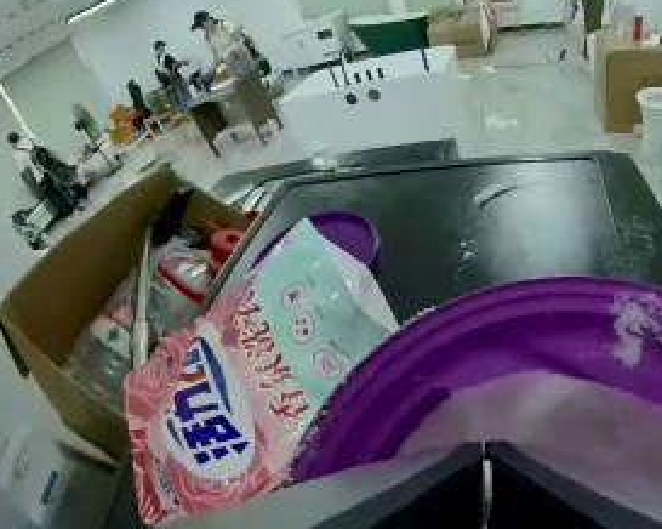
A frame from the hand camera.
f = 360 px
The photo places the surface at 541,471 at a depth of 7.3 centimeters.
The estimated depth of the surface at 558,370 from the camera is 12.6 centimeters.
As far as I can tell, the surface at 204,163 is 425.5 centimeters from the camera.
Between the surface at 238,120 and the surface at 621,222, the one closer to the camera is the surface at 621,222.
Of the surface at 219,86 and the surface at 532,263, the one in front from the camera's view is the surface at 532,263.
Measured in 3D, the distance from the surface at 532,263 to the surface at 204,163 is 441.5 centimeters.
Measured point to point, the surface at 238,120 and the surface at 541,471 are 450.6 centimeters apart.
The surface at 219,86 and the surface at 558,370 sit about 441.0 centimeters from each other.
